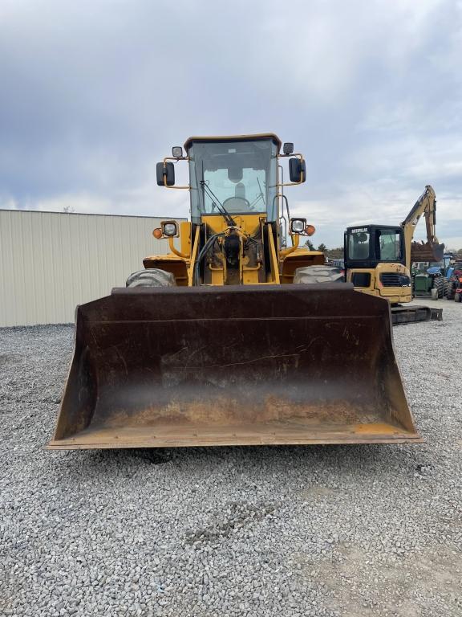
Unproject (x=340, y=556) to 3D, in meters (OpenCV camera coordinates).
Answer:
(0.53, 1.20, 2.06)

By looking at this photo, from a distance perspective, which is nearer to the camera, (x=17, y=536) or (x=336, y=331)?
(x=17, y=536)

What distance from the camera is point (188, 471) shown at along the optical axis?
2.88 m

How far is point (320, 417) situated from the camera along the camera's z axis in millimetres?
3135

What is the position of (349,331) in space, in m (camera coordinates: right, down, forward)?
(0.92, 0.18, 3.31)

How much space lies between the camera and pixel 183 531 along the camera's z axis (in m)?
2.25

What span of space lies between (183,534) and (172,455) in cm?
90

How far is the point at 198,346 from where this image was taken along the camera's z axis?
337cm

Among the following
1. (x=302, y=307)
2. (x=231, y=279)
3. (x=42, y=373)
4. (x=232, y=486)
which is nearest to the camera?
(x=232, y=486)

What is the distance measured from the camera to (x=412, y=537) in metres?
2.20

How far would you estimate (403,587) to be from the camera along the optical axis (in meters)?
1.86

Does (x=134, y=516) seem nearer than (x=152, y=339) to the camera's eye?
Yes

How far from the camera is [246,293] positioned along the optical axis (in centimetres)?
323

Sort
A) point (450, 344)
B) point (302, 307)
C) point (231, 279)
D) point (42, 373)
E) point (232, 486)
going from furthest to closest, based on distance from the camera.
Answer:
point (450, 344)
point (42, 373)
point (231, 279)
point (302, 307)
point (232, 486)

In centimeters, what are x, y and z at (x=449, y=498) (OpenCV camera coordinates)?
(132, 114, 256)

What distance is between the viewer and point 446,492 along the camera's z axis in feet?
8.63

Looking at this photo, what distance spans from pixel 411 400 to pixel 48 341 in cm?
741

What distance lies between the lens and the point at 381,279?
1152cm

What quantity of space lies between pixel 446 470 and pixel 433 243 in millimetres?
14614

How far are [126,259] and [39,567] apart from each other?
11100mm

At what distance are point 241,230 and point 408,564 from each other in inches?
139

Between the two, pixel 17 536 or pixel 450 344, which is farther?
pixel 450 344

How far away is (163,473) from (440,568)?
1680 mm
